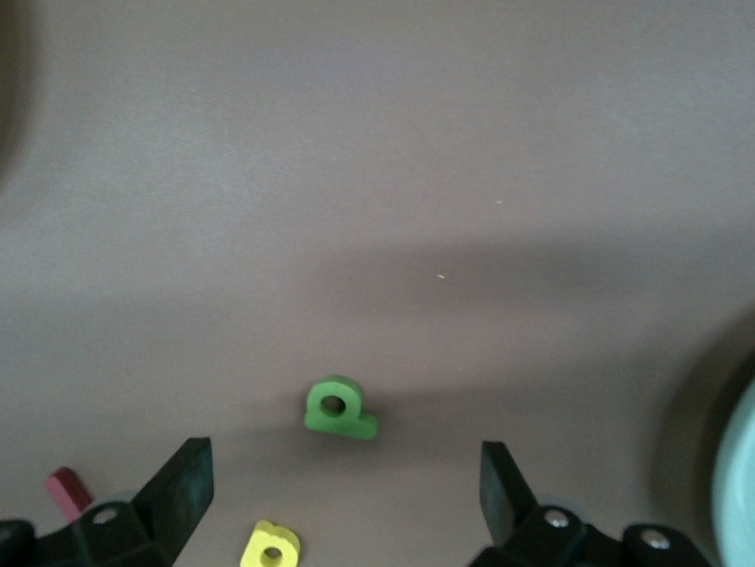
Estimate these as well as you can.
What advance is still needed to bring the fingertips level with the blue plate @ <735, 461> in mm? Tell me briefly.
About 15mm along the axis.
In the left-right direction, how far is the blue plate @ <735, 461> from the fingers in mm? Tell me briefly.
153mm to the right to line up with the blue plate @ <735, 461>.
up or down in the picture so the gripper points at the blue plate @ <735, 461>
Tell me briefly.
Down, in the image.
